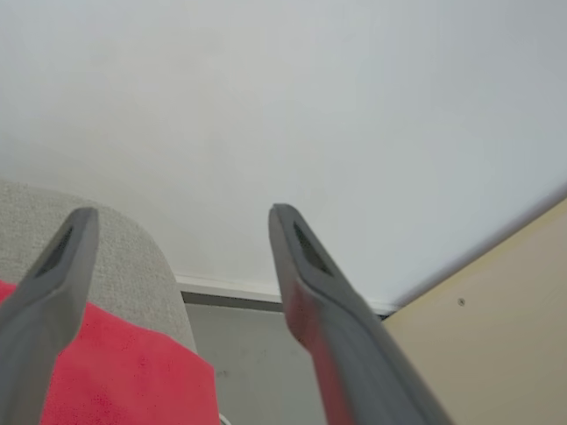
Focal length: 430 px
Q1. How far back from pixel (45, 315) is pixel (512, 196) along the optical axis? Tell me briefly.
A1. Roughly 0.678 meters farther from the camera.

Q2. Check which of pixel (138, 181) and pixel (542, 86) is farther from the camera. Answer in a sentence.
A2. I think pixel (542, 86).

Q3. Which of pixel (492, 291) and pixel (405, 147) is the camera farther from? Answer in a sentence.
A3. Pixel (492, 291) is further.

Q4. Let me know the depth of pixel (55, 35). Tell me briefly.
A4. About 0.330 meters.

